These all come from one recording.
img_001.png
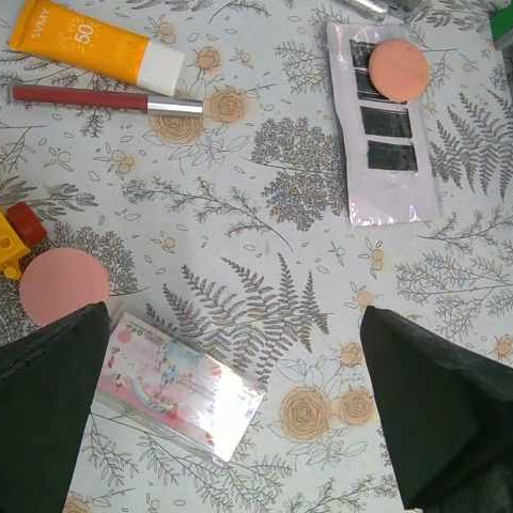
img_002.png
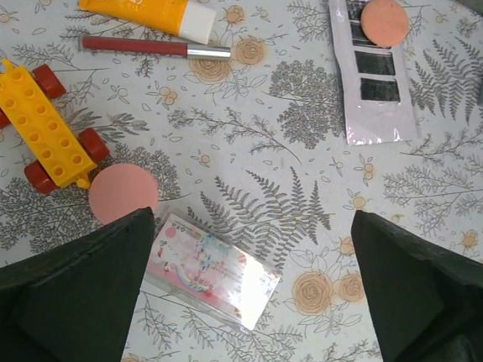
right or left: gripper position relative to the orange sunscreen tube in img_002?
right
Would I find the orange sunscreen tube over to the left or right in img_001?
left
